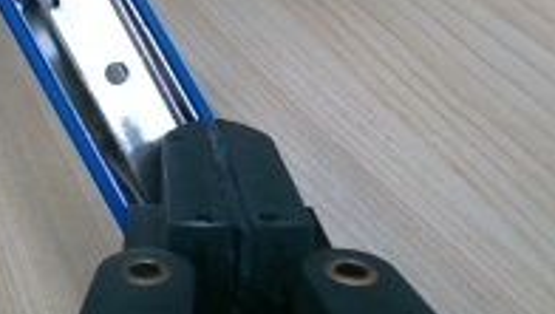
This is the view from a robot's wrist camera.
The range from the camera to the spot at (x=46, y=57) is 4 inches.
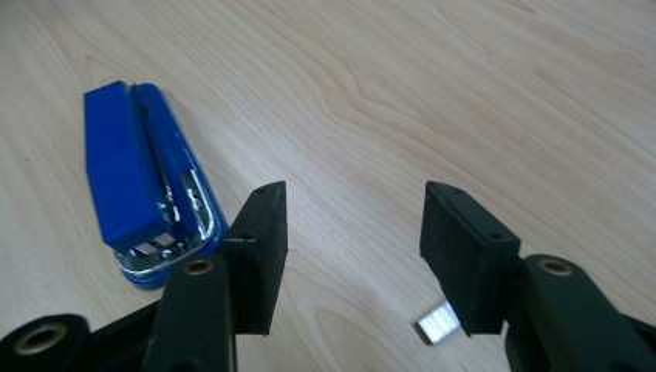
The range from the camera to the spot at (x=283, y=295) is 7 inches.
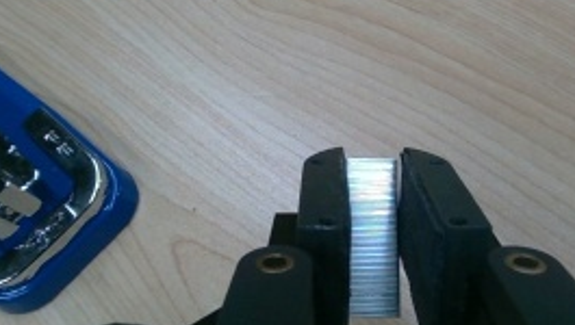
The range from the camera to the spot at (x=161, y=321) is 6 inches.
